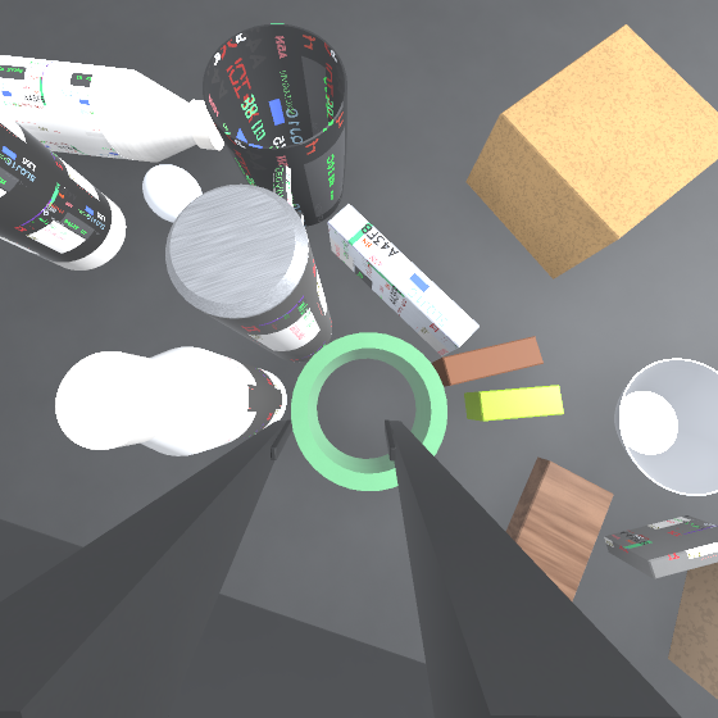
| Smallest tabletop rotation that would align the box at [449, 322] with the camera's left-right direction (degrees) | 45 |
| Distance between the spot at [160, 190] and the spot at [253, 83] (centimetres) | 10 |
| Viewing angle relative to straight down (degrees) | 8 |
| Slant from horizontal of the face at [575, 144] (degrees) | 0 |
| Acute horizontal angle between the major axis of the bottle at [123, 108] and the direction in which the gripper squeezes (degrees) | 6 |
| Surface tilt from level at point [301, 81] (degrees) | 88 |
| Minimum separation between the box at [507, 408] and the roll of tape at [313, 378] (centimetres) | 3 |
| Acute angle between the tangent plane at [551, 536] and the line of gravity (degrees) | 90 |
